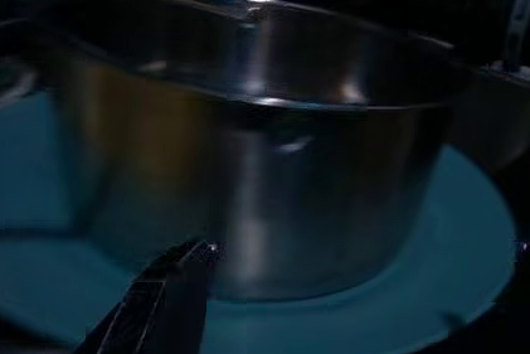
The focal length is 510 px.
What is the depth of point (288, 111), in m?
0.134
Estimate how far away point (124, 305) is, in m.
0.077
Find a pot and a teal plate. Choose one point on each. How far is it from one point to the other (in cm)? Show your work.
Pot: at (270, 129), depth ≈ 13.6 cm
Teal plate: at (43, 280), depth ≈ 14.6 cm
Difference in the image plane ≈ 8.0 cm
Depth difference = 14.6 - 13.6 = 1.0 cm
Straight-line distance = √(difference in the image plane² + depth difference²) = √(8.0² + 1.0²) = 8.1 cm
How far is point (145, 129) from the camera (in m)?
0.141
